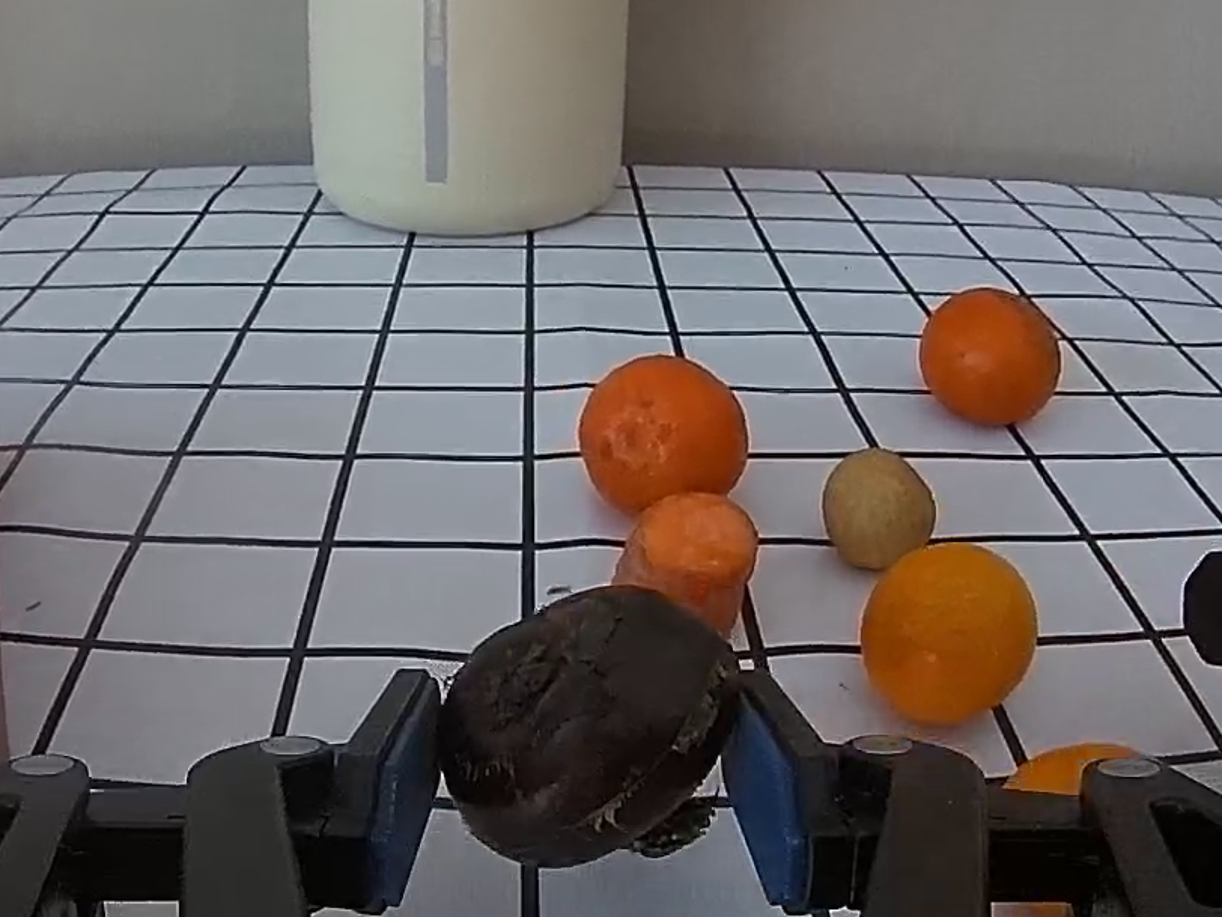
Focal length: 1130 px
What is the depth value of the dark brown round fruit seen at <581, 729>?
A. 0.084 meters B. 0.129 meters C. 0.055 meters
B. 0.129 meters
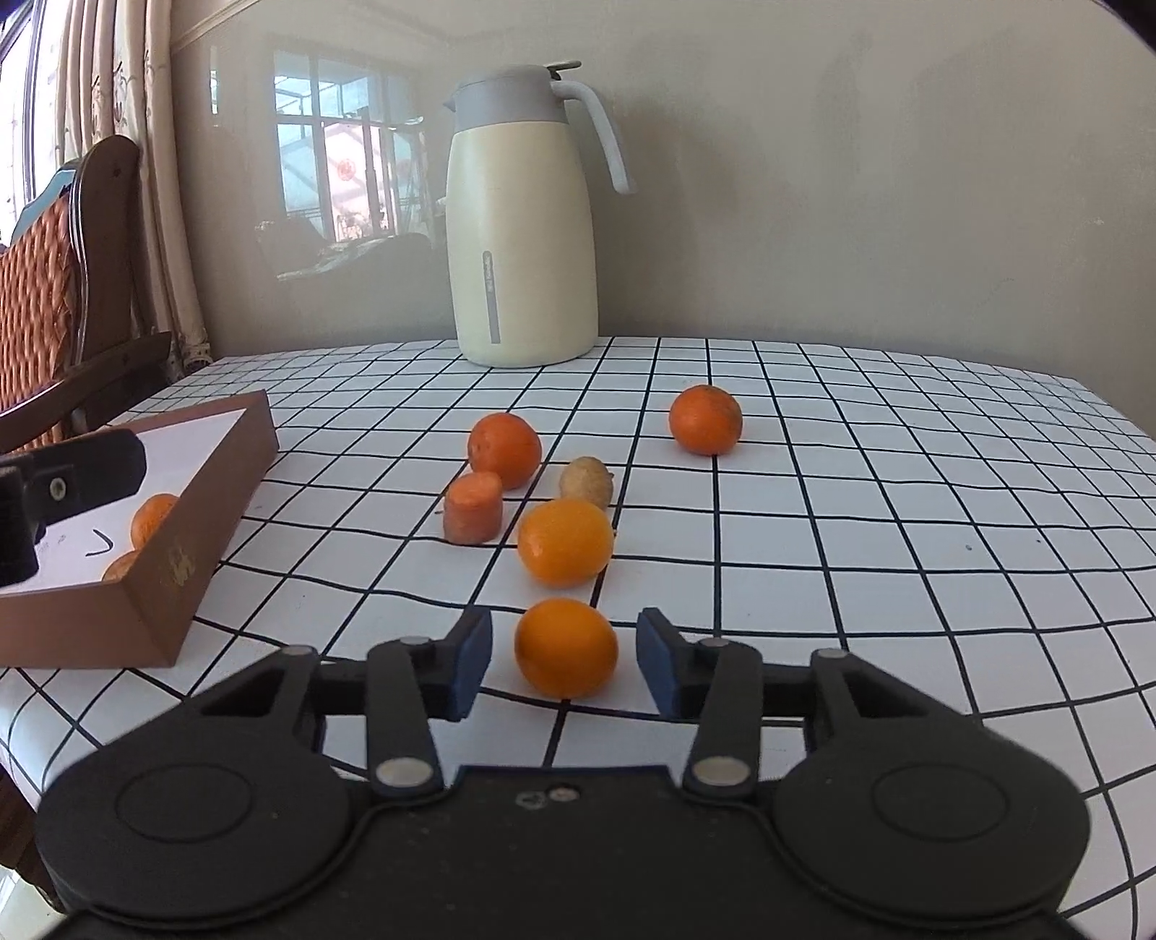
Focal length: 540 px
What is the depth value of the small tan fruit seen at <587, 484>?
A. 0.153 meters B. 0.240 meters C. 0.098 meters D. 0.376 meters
B. 0.240 meters
